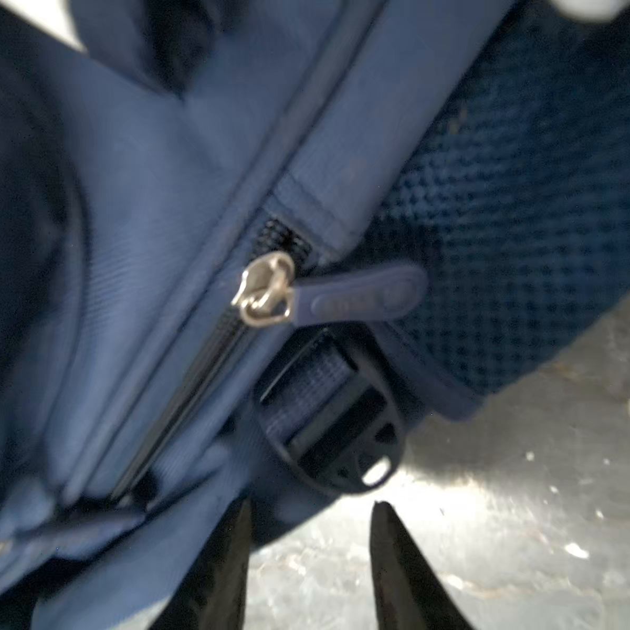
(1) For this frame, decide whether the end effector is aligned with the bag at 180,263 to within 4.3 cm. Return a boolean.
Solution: false
